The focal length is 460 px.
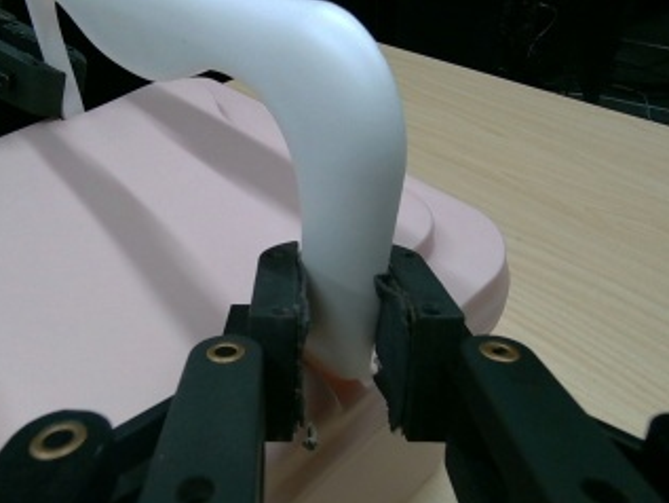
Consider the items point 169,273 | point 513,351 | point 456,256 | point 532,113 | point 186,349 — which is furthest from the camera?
point 532,113

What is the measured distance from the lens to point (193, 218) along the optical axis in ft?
0.51

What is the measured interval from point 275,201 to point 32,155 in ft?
0.38

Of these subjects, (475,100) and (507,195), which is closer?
(507,195)

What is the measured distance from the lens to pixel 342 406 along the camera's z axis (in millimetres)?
98

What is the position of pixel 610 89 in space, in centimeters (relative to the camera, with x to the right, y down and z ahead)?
(104.9, -61.6, 182.8)

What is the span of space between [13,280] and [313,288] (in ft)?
0.31

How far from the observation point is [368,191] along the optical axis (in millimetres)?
79

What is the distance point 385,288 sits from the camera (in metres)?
0.09

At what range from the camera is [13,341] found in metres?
0.10

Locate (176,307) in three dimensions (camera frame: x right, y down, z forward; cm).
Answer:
(-3.9, 1.4, 11.0)

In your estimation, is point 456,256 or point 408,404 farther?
point 456,256

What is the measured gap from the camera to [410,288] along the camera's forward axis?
0.08m

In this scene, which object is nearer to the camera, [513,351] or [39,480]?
[39,480]

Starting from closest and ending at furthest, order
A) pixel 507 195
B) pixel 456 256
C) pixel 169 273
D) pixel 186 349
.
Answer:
pixel 186 349
pixel 169 273
pixel 456 256
pixel 507 195

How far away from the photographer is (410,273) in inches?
3.45

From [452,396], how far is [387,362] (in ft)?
0.04

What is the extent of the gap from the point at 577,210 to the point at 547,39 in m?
1.74

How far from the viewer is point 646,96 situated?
69.86 inches

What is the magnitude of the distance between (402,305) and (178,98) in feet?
0.61

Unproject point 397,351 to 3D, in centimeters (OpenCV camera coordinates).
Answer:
(1.1, 1.7, 7.9)

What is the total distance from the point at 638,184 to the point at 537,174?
0.08 m

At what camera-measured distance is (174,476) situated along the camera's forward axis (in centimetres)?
4.5
